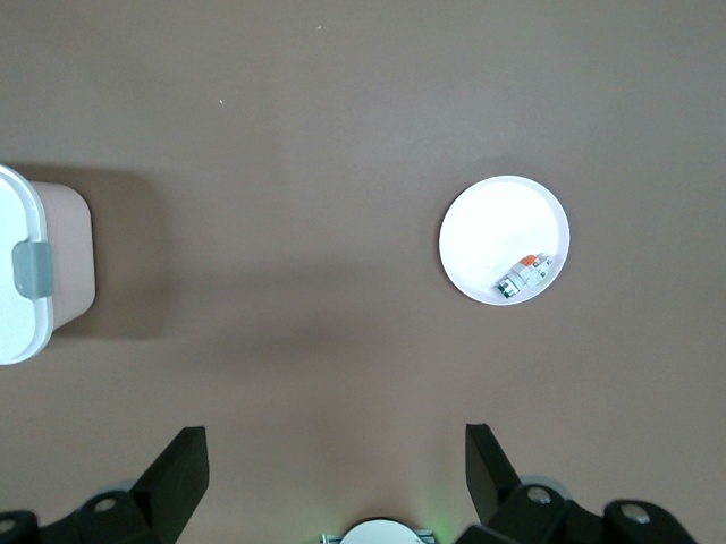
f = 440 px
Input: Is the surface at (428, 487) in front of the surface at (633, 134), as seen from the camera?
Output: no
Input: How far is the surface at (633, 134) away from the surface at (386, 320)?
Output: about 43.6 cm
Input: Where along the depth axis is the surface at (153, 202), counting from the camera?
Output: about 63.2 cm
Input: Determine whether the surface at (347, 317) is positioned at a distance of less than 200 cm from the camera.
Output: yes
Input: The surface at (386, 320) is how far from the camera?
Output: about 66.0 cm
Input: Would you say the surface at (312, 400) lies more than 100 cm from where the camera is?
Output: no
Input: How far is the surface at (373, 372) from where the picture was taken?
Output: about 67.4 cm
